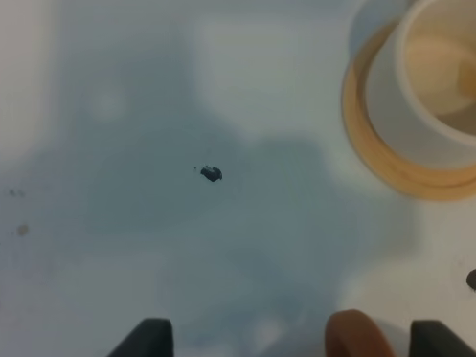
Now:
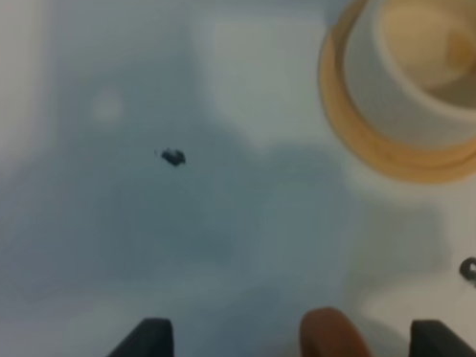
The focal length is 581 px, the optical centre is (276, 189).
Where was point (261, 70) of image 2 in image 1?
[290, 94]
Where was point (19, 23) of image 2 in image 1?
[74, 47]
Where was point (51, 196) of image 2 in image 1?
[100, 204]
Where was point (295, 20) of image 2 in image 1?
[321, 50]
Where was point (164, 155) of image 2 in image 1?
[203, 172]
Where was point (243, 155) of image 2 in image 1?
[272, 171]
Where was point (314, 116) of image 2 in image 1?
[337, 137]
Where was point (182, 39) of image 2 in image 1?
[219, 65]
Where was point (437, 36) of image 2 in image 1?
[449, 67]
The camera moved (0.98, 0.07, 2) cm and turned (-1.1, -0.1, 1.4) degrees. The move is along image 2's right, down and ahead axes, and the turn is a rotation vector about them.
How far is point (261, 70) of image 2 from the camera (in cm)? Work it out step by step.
Same point in image 1: (290, 94)
Lens distortion: small
Corrected for the turn = (290, 94) rotated by (1.1, 0.1, -1.4) degrees = (289, 82)
Parallax in x = 289 - 261 = 28 px
Pixels from centre = 289 - 276 = 13 px
Depth = (focal length * move right - pixels from centre * move ahead) / parallax = (581 * 0.98 - 13 * 2) / 28 = (569.38 - 26) / 28 = 543.38 / 28 = 19.4 cm
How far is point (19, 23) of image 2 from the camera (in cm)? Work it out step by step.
Same point in image 1: (74, 47)
Lens distortion: small
Corrected for the turn = (74, 47) rotated by (1.1, 0.1, -1.4) degrees = (71, 40)
Parallax in x = 71 - 19 = 52 px
Pixels from centre = 71 - 276 = -205 px
Depth = (focal length * move right - pixels from centre * move ahead) / parallax = (581 * 0.98 - (-205) * 2) / 52 = (569.38 - (-410)) / 52 = 979.38 / 52 = 18.8 cm
